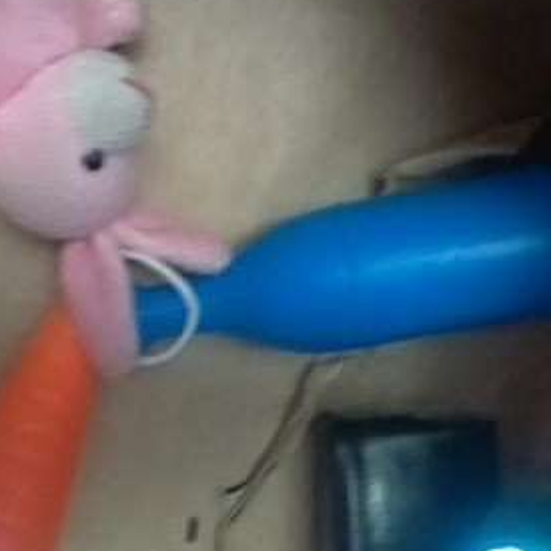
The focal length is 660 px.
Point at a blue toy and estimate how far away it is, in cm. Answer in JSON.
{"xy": [523, 243], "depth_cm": 13.5}
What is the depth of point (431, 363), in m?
0.175
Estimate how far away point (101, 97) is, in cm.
11.8
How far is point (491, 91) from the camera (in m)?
0.161
